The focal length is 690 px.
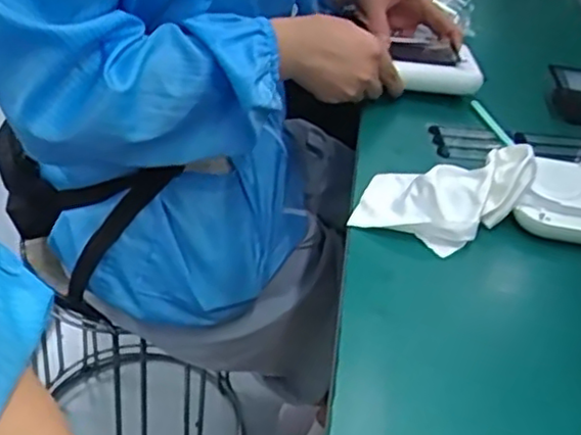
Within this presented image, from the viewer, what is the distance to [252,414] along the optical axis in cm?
123.3

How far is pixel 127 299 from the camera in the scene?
72.2 cm

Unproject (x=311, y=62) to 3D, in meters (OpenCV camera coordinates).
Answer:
(0.019, -0.138, 0.615)

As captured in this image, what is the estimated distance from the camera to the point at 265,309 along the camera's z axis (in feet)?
2.585

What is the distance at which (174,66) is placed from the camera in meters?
0.572

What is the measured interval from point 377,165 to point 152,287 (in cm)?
28.2

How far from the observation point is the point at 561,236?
0.523m

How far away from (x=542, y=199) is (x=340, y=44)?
0.731 feet

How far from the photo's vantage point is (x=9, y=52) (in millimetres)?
501

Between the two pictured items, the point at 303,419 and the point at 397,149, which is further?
the point at 303,419

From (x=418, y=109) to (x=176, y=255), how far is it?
0.285 metres

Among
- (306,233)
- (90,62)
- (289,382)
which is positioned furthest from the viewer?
(289,382)

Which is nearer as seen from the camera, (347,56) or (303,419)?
(347,56)

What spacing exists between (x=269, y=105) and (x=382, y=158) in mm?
107

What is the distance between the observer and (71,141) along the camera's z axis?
55.4cm

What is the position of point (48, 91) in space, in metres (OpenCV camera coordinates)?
(-0.184, -0.096, 0.529)

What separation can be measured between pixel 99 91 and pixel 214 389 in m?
0.834

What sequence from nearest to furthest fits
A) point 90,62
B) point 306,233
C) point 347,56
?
point 90,62 → point 347,56 → point 306,233

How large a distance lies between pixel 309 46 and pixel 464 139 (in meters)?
0.166

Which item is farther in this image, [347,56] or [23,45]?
[347,56]

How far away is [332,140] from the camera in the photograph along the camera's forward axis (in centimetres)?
88.5

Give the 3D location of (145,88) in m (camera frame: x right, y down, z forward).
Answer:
(-0.119, -0.106, 0.570)

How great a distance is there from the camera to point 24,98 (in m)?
0.521
